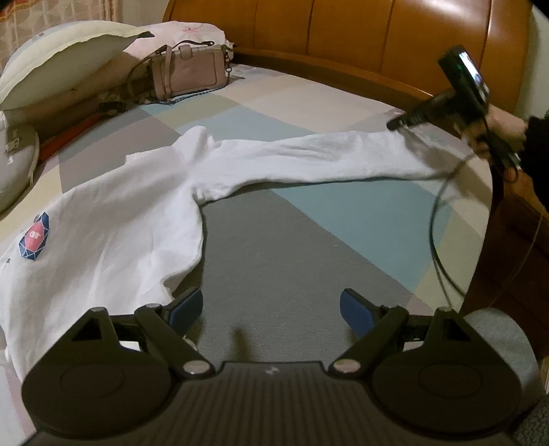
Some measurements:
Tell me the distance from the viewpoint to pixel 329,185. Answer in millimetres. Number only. 328
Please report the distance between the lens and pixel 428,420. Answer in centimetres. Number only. 3.5
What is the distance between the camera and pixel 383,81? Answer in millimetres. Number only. 534
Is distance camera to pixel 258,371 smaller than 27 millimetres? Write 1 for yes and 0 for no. 0
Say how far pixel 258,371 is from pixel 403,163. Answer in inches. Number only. 15.7
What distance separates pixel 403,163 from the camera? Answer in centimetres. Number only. 36.3
